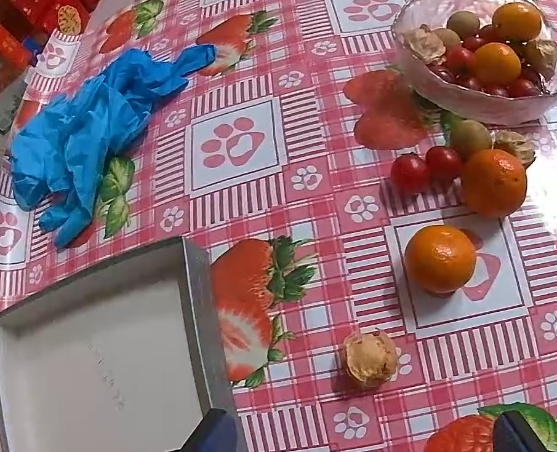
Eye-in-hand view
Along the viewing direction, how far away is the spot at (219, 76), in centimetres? Around 30.6 cm.
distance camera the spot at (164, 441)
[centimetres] Looks like 20.4 cm.
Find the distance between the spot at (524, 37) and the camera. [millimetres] I'd estimate 201 mm.
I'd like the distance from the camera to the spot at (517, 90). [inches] About 8.0 in from the camera.
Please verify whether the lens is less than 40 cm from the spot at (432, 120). yes
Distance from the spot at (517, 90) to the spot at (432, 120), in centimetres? approx 6.2 cm
